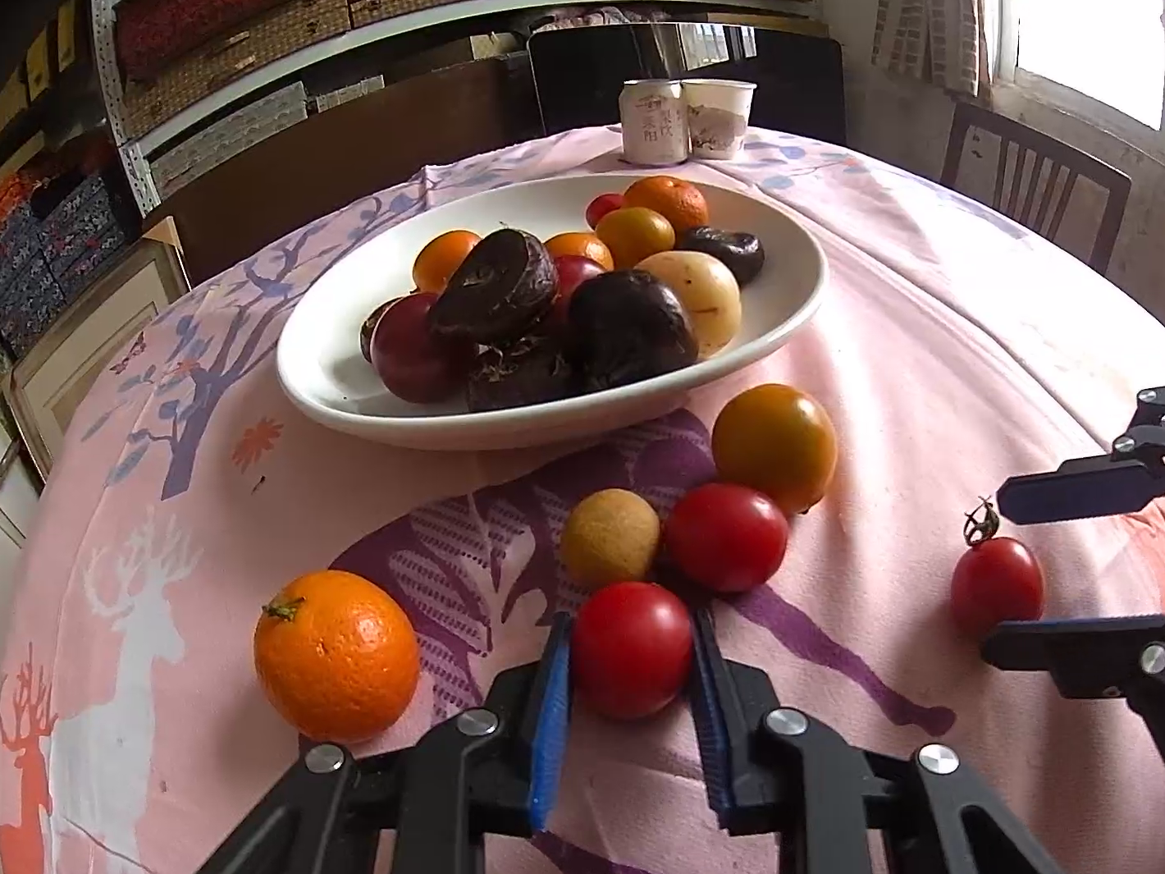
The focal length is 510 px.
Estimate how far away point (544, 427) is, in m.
0.13
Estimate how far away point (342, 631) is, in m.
0.10
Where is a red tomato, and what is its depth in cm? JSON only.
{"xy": [633, 654], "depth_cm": 10.1}
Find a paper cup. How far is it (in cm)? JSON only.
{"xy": [719, 116], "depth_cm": 37.3}
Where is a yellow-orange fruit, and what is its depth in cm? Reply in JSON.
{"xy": [774, 449], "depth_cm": 13.0}
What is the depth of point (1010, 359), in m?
0.19
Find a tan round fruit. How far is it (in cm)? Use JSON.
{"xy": [610, 539], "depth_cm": 12.6}
